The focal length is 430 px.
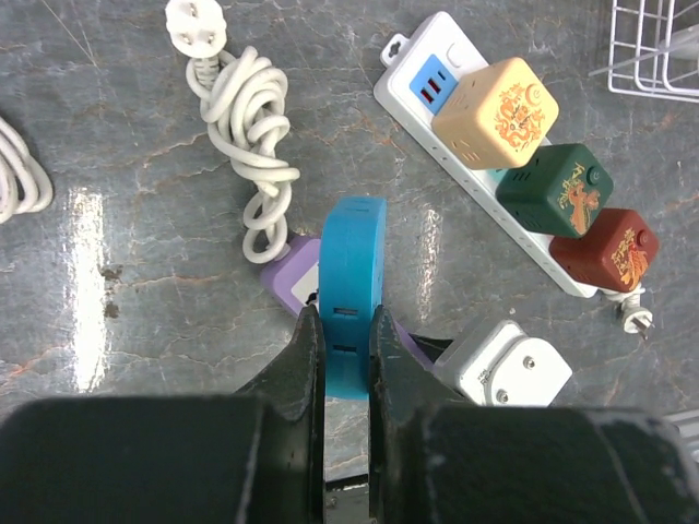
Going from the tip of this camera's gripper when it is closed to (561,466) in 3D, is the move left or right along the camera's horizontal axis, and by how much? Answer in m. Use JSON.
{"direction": "right", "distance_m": 0.017}

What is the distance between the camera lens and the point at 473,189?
371 millimetres

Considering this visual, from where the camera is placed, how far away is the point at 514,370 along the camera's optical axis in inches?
7.34

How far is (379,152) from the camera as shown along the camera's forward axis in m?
0.35

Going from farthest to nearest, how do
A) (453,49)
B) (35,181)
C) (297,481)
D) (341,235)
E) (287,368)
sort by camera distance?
(453,49)
(35,181)
(341,235)
(287,368)
(297,481)

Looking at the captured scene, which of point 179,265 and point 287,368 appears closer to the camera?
point 287,368

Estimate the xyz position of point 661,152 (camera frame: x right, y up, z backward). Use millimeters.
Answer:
(350, 127, -485)

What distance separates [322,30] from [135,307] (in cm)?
24.0

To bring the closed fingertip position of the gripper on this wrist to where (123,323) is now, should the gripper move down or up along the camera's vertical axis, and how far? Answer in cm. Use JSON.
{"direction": "down", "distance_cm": 2.3}

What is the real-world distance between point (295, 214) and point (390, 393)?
0.860 feet

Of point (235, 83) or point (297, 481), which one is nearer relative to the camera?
point (297, 481)

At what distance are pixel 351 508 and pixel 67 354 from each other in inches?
10.65

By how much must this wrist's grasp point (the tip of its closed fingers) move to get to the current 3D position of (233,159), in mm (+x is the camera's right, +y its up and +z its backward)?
(-77, 85, -126)

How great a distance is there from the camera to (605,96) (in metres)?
0.44

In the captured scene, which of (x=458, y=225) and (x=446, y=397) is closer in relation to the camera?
(x=446, y=397)

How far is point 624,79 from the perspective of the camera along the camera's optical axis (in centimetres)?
44.2

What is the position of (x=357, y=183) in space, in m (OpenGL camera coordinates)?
(0.002, 0.064, -0.344)

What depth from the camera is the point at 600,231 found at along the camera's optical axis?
0.36 m

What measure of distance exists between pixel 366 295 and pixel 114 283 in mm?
227

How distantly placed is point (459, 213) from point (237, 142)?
20.6 cm

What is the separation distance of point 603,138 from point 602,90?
1.89 inches

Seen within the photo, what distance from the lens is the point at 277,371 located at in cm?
9.1

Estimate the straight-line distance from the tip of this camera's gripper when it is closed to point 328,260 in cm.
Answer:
3.0

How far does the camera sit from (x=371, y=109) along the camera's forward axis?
338 mm

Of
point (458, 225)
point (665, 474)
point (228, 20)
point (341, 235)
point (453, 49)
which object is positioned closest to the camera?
point (665, 474)

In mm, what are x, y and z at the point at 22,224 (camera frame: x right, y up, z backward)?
(-205, 24, -260)

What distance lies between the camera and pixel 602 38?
1.389ft
